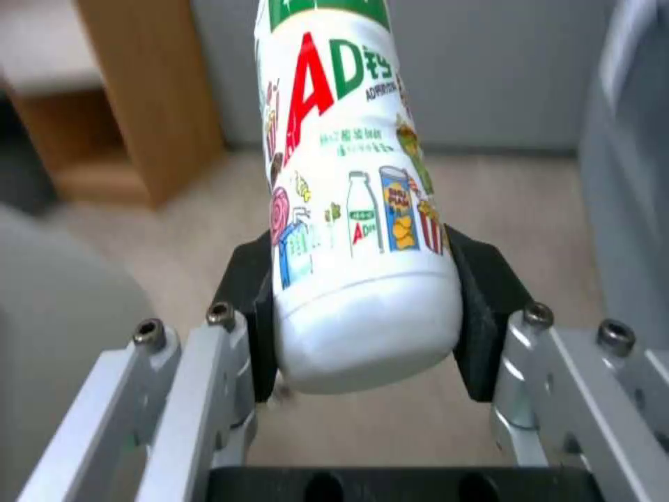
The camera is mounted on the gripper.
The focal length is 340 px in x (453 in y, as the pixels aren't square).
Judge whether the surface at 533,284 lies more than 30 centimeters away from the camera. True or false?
True.
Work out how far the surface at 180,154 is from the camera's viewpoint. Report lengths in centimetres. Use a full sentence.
The camera is separated from the surface at 180,154 by 90 centimeters.
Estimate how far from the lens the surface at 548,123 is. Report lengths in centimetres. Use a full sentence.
The distance from the camera to the surface at 548,123 is 65 centimeters.
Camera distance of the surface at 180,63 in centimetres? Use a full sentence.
The camera sees the surface at 180,63 at a depth of 89 centimeters.
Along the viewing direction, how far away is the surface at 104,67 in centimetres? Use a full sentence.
The range from the camera to the surface at 104,67 is 72 centimeters.
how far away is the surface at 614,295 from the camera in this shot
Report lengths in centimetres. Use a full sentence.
From the lens, the surface at 614,295 is about 35 centimeters away.
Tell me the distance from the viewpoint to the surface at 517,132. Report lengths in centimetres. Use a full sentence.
The z-distance from the camera to the surface at 517,132 is 68 centimeters.
